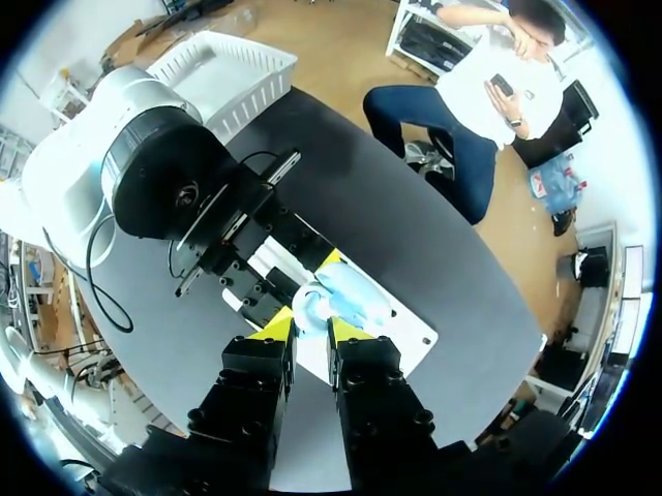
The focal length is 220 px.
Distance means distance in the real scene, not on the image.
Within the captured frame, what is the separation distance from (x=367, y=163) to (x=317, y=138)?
0.297ft

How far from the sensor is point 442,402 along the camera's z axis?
0.273 metres

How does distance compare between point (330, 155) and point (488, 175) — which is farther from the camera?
point (488, 175)

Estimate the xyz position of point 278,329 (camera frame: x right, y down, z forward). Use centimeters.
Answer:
(-1.9, 4.1, 9.5)

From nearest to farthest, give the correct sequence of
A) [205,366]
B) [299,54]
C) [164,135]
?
[164,135], [205,366], [299,54]

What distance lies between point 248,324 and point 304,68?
1669 millimetres

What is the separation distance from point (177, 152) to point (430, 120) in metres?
0.902

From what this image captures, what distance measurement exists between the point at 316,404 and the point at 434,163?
1.249m

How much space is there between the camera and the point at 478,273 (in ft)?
1.003

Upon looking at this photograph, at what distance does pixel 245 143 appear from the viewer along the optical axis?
32.2 cm

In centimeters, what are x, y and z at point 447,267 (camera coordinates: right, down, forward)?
(20.4, 4.2, 30.6)

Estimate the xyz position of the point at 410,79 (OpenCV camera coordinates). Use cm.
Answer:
(71.4, -127.3, 125.9)

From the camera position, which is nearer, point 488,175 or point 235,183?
point 235,183

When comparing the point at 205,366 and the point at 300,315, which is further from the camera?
the point at 205,366

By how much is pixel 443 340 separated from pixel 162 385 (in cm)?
50.9

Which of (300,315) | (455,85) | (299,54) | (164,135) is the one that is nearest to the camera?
(164,135)

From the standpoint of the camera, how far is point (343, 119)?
33.4 centimetres

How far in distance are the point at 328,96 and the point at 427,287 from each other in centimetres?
135.8

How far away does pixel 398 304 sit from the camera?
289 mm

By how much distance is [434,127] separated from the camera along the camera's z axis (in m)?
0.717

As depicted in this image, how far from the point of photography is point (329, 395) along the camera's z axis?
0.901 ft

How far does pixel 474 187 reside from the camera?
0.636 metres

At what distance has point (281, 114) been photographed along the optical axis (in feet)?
1.088
